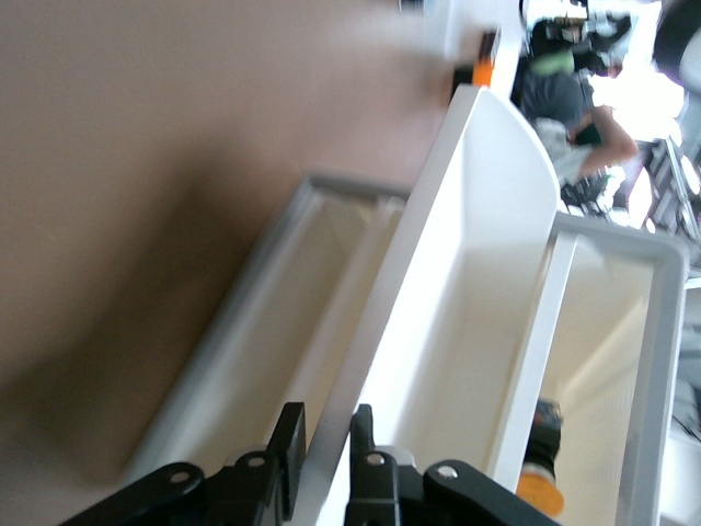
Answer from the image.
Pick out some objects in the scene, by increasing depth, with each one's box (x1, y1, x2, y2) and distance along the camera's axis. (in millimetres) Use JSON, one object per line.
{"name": "orange and black object", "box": [517, 400, 564, 517], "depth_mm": 274}
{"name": "orange and black object", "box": [452, 28, 501, 94], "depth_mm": 719}

